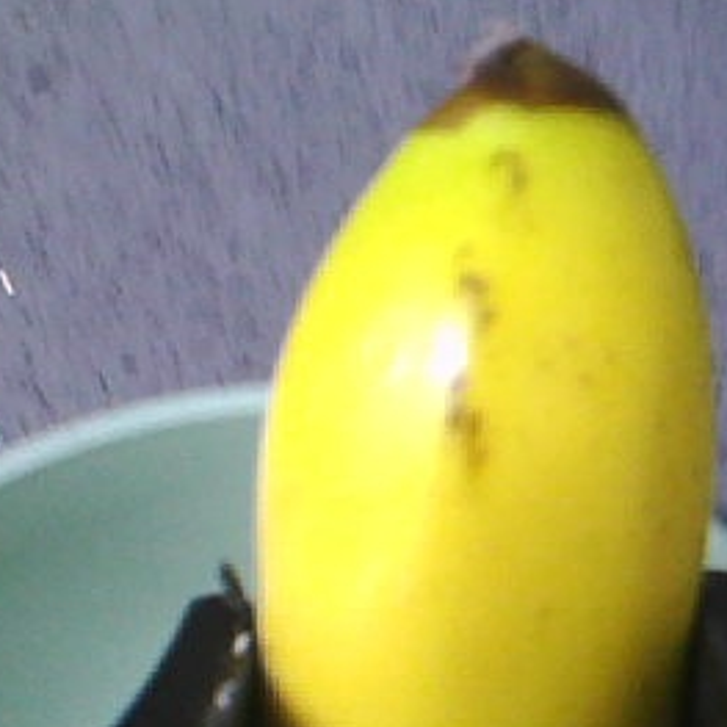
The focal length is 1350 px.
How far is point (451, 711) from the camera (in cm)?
9.1
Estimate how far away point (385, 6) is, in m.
0.384
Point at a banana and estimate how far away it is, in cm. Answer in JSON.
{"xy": [490, 438], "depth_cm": 8.9}
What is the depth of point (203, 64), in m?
0.388
